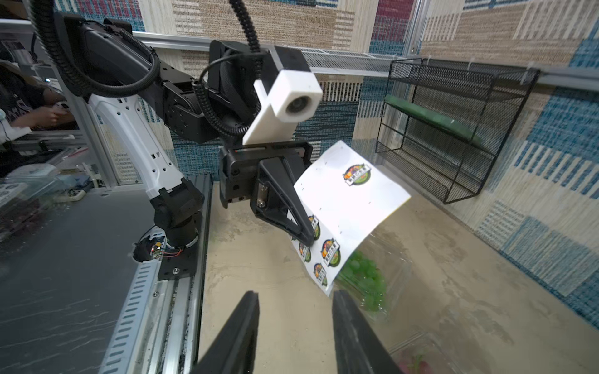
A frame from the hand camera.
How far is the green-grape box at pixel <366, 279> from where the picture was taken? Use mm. 412
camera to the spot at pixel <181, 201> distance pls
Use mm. 434
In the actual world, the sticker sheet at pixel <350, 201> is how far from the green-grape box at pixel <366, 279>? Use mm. 315
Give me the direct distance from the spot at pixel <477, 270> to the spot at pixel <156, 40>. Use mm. 958
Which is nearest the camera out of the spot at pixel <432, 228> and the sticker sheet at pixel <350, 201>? sticker sheet at pixel <350, 201>
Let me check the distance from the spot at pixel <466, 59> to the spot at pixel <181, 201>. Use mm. 821
